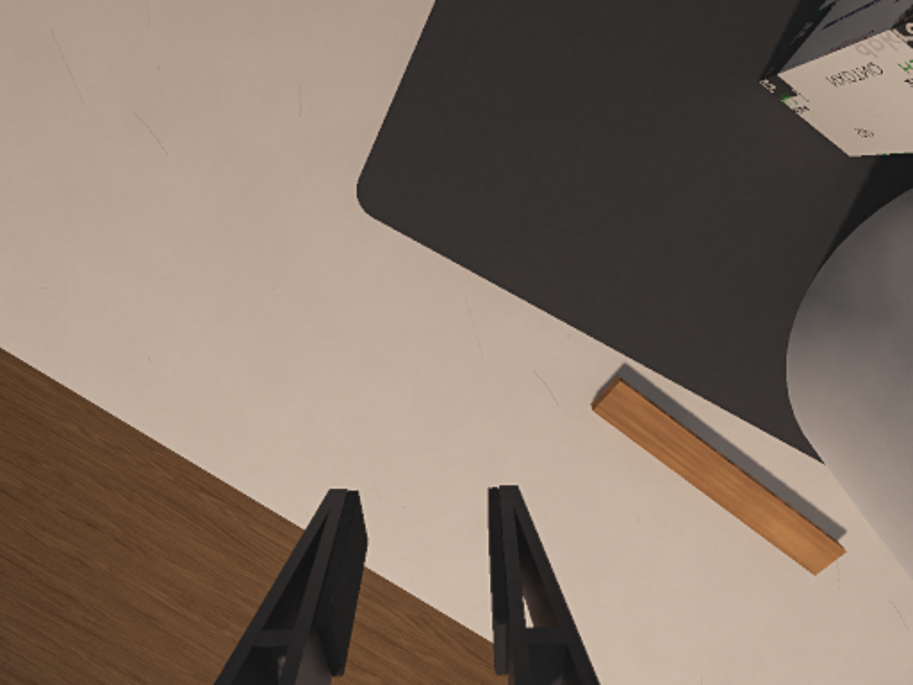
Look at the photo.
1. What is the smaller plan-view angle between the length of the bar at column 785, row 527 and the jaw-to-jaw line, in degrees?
38 deg
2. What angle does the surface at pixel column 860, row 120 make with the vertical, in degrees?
0 deg
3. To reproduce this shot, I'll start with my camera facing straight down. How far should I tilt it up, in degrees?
19 deg
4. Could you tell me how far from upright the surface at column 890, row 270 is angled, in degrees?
7 deg
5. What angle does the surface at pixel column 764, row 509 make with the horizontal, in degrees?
0 deg
